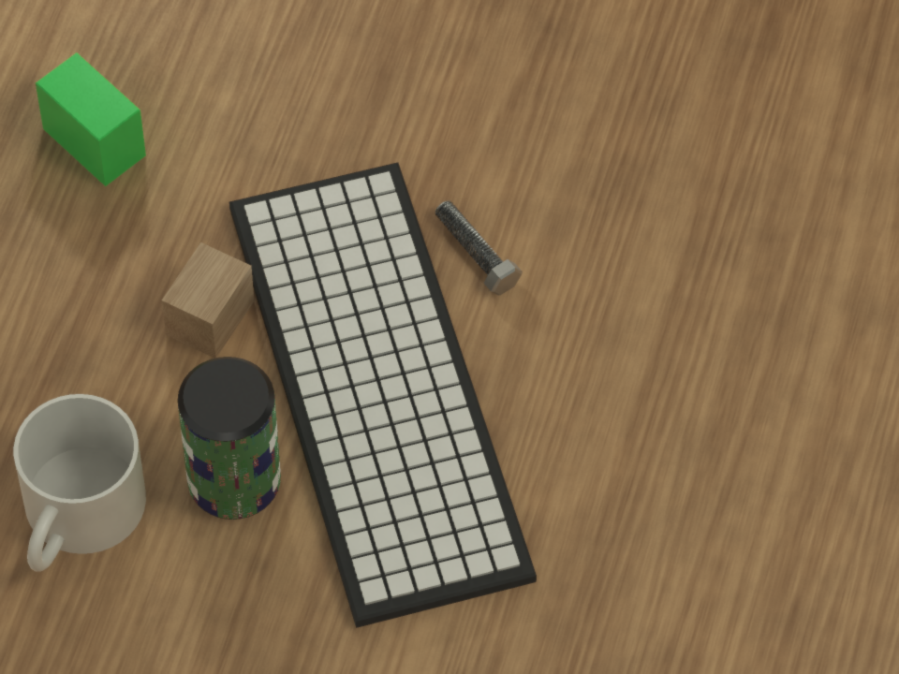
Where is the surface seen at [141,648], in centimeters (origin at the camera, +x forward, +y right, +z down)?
(233.4, -21.2, 21.5)

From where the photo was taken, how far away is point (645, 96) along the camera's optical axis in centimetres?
257.3

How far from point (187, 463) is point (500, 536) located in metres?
0.223

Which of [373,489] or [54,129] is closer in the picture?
[373,489]

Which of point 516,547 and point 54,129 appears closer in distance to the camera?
point 516,547

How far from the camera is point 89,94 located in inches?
98.21

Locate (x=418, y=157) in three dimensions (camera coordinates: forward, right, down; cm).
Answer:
(254.3, -2.4, -13.5)

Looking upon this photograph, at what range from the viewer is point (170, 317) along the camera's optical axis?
2435mm

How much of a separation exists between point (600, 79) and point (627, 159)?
7.6 centimetres

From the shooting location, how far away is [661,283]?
2.488 metres

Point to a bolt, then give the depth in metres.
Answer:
(479, 250), 2.478 metres

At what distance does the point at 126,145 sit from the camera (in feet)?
8.232

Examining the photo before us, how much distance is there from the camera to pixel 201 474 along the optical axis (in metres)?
2.335

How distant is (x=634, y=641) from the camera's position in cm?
233.9

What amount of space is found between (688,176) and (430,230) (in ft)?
0.655

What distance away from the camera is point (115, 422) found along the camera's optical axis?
2.361 metres

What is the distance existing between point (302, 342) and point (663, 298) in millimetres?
268

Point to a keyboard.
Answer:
[380, 396]
